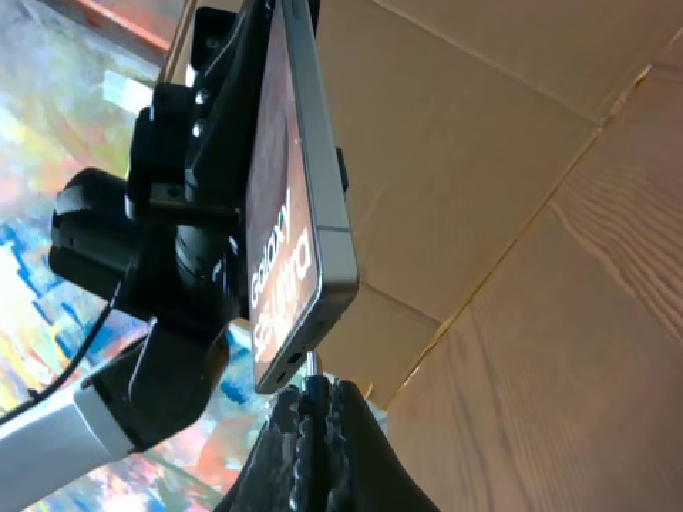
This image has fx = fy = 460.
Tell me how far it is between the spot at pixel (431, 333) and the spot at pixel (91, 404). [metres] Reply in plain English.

As the crow flies, the spot at pixel (431, 333) to the spot at pixel (91, 404) is 0.640 m.

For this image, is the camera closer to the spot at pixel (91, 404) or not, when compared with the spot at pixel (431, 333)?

yes

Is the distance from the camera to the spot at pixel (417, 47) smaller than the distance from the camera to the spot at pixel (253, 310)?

no

